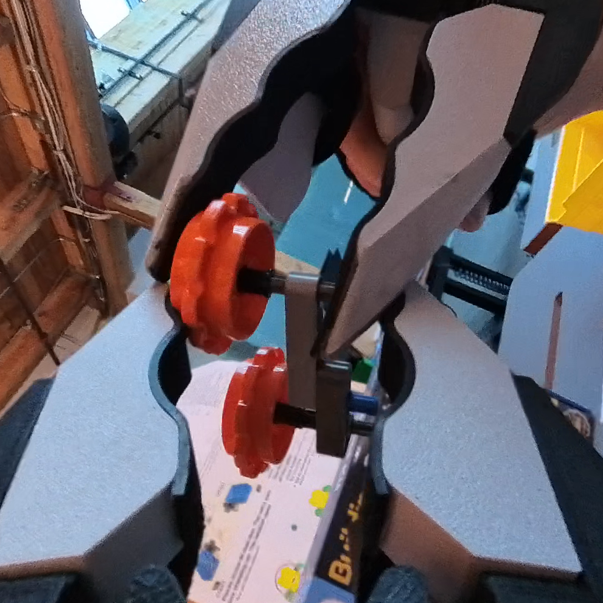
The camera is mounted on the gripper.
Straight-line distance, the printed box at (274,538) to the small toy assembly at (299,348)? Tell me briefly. Estimated: 473 millimeters.
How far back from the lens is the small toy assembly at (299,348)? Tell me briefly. The camera is 117 millimeters from the small toy assembly at (299,348).
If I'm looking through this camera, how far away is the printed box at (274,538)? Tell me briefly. I'd say 521 millimeters.
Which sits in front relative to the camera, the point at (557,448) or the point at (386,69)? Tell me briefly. Pretty sure it's the point at (557,448).
